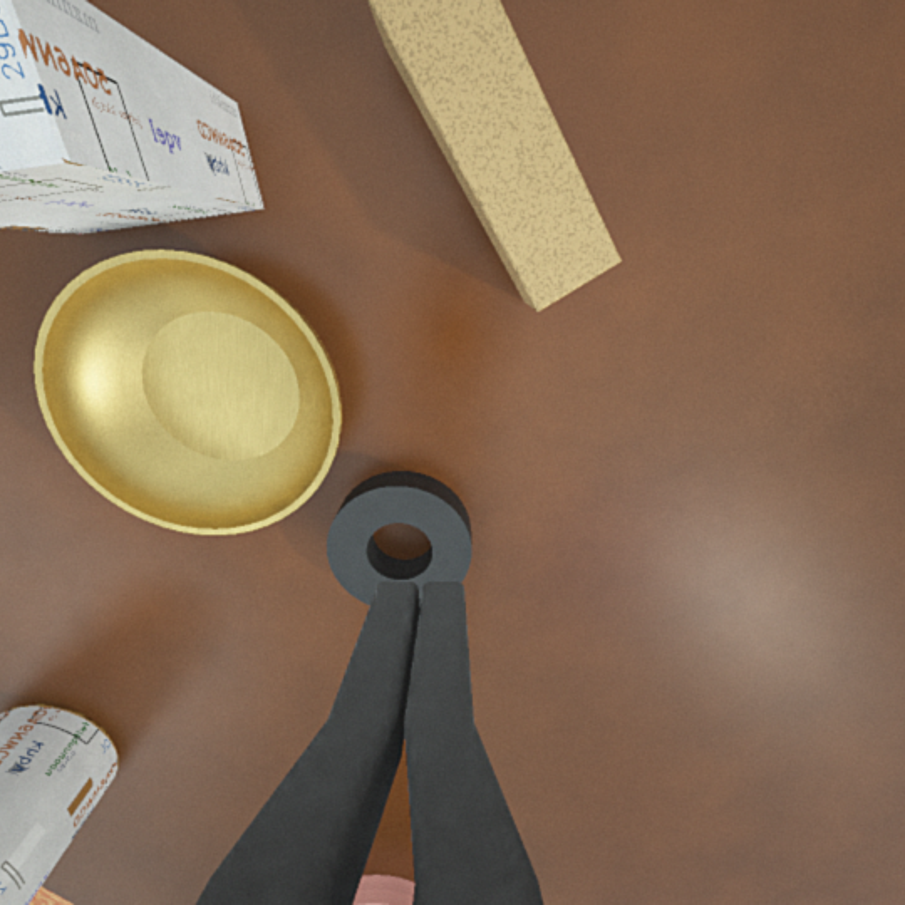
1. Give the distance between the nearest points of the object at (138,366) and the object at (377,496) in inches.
0.7
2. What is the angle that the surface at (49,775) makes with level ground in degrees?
90
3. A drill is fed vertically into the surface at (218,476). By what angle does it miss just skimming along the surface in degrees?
56
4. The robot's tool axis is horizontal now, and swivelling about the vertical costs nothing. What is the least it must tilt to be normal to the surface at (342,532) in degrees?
90
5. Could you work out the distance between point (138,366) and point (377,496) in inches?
4.7
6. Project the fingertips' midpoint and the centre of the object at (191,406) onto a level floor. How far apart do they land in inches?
4.1
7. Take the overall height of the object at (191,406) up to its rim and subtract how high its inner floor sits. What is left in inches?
1.1
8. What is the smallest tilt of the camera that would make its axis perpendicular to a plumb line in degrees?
70
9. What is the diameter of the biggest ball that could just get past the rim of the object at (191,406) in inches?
4.4
